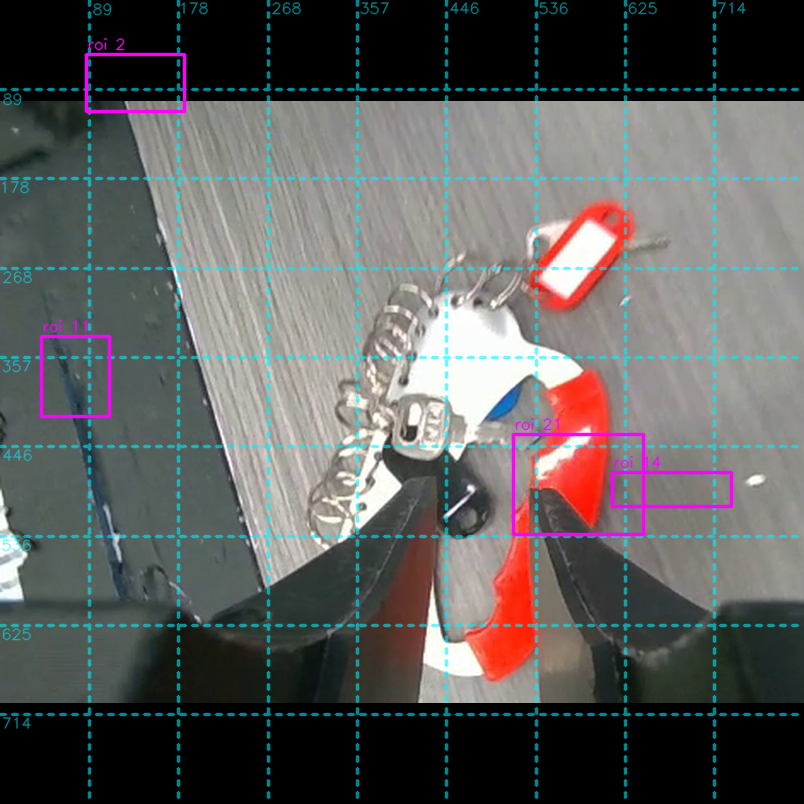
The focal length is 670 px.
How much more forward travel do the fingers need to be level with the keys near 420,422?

3.3 inches.

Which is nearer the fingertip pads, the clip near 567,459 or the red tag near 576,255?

The clip.

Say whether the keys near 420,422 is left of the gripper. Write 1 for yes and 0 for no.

1

